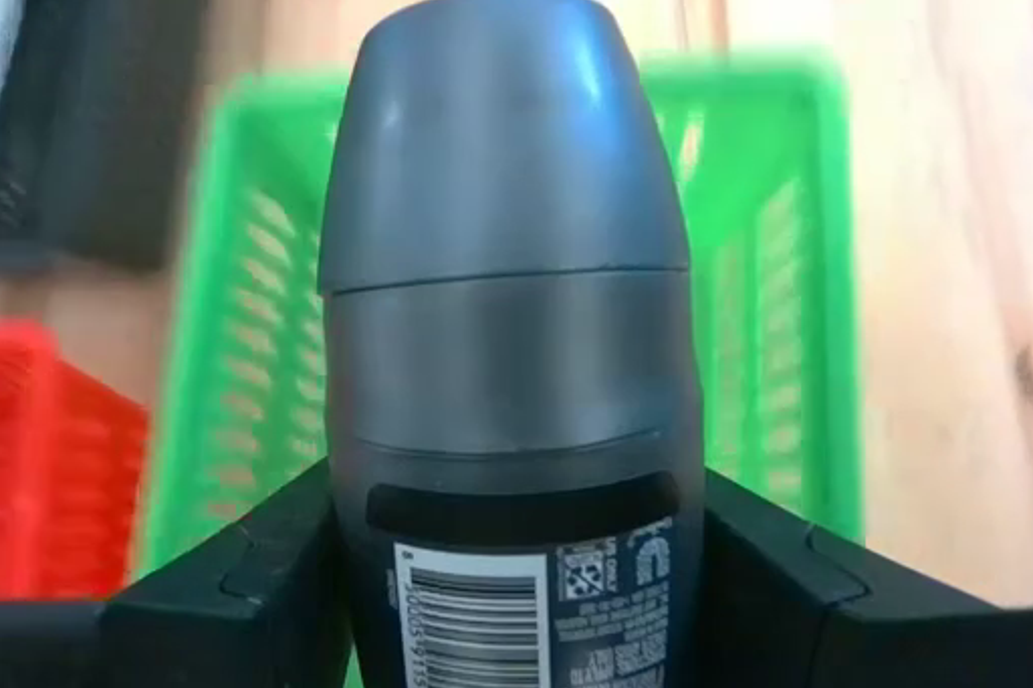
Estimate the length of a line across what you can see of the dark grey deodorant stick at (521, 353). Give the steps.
Actual size ≈ 4.1 cm
Endpoints: (327, 364), (692, 345)
Size in the image = √((692 - 327)² + (364 - 345)²) = 365 px
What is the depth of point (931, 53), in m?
0.16
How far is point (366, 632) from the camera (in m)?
0.08
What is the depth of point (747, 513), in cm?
7.8
